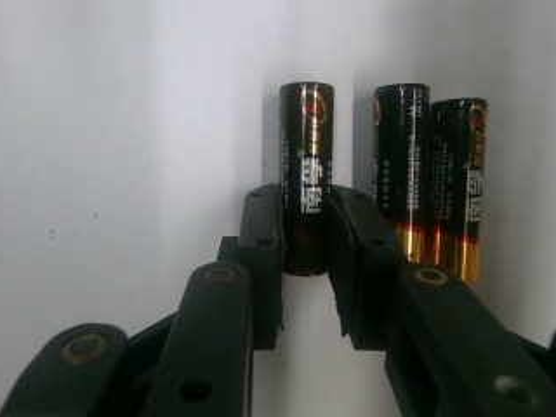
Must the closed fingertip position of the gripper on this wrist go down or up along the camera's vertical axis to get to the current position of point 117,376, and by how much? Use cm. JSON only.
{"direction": "down", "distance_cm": 1.8}

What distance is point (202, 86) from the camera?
0.335ft

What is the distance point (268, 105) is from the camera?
0.104 meters

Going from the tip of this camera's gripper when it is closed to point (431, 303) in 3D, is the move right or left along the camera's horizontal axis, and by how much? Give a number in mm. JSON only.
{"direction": "right", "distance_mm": 17}

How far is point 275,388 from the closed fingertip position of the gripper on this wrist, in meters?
0.051

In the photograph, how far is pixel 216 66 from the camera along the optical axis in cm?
10.2

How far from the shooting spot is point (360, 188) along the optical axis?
0.110 m

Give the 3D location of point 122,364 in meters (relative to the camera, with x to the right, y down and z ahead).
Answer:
(-0.023, 0.023, 0.057)

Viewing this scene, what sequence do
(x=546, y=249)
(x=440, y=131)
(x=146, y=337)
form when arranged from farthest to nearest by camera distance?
1. (x=546, y=249)
2. (x=440, y=131)
3. (x=146, y=337)

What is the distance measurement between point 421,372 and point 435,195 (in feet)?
0.169

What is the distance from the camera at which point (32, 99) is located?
99mm

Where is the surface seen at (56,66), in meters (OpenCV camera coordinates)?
(-0.058, -0.037, 0.098)

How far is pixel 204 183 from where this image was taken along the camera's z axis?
106 mm

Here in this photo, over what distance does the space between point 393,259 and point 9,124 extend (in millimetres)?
103

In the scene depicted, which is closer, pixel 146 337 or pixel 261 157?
pixel 146 337

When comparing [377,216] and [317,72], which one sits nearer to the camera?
[377,216]

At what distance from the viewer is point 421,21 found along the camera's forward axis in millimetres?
105

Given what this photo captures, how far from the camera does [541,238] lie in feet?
0.387

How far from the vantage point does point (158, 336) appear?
6.8 centimetres

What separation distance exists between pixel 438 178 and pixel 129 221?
0.085 metres

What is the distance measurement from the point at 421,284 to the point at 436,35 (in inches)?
2.98

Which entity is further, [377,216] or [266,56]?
[266,56]

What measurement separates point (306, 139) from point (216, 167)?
0.035 meters

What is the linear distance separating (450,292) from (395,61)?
0.069m

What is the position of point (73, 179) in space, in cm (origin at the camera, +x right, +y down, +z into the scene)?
(-5.6, -0.8, 10.3)

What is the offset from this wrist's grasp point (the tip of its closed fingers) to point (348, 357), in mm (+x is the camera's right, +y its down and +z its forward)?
(14, 40, 6)

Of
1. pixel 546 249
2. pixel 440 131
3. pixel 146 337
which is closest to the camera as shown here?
pixel 146 337
